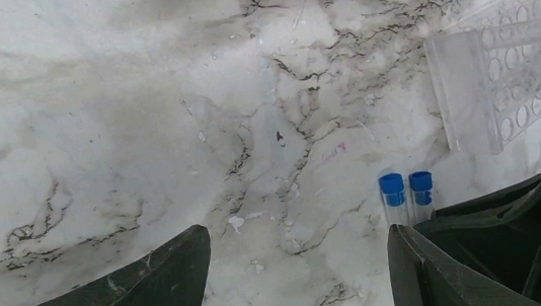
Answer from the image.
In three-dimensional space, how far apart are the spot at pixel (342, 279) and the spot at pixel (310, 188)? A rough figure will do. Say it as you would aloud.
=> Fifty-nine millimetres
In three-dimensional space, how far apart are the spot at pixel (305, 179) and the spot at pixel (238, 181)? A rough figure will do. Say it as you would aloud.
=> Thirty-eight millimetres
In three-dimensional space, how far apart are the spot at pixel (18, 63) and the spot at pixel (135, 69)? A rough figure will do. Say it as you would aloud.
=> Thirty-nine millimetres
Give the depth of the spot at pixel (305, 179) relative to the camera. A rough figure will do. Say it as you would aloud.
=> Two hundred twenty-seven millimetres
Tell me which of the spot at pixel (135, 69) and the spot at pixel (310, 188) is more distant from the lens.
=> The spot at pixel (310, 188)
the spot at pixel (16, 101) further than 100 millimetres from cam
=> Yes
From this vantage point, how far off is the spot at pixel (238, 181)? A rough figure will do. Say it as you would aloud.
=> Two hundred nine millimetres
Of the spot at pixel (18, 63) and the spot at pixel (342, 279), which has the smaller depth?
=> The spot at pixel (18, 63)
